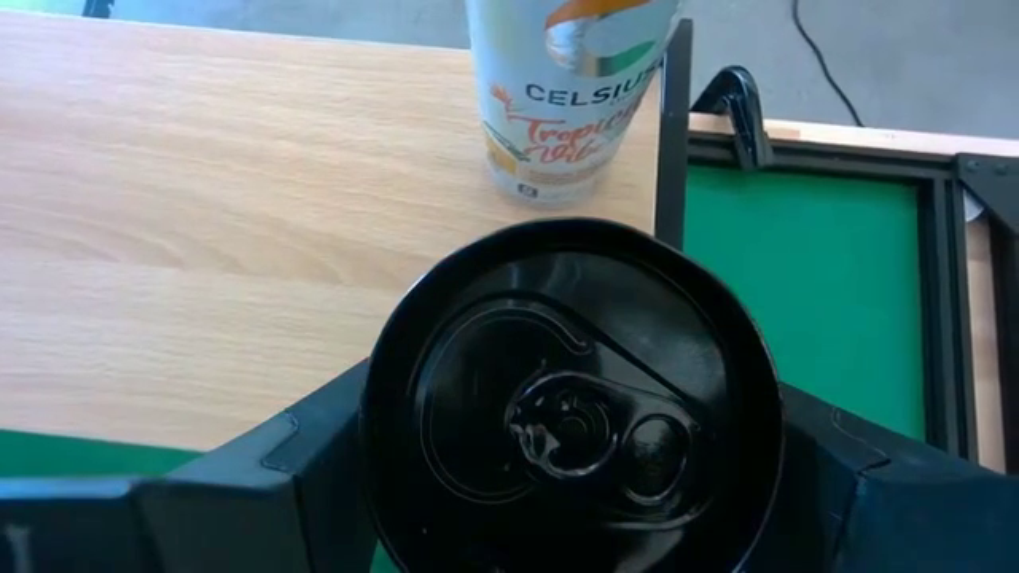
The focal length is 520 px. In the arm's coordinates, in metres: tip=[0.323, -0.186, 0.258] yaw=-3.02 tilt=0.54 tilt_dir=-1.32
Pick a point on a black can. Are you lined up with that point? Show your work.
Black can: pixel (572, 420)
Where the gripper would land: (558, 374)
Error right in the picture ≈ 0.002 m
Error up in the picture ≈ -0.007 m
Picture right, in the arm's axes = (cos(yaw), sin(yaw)) = (cos(-3.02), sin(-3.02)) = (-0.993, -0.121)
Picture up, in the arm's axes = (-sin(yaw), cos(yaw)) = (0.121, -0.993)
Move = error right × picture right + error up × picture up = 0.002 × (-0.993, -0.121) + (-0.007) × (0.121, -0.993) = (-0.003, 0.007) m
New position = tip + move = (0.323, -0.186) + (-0.003, 0.007) = (0.320, -0.179) m
Length of the move = √((-0.003)² + 0.007²) = 0.008 m
Lined up (within 0.02 m)? 0.008 < 0.02, so yes
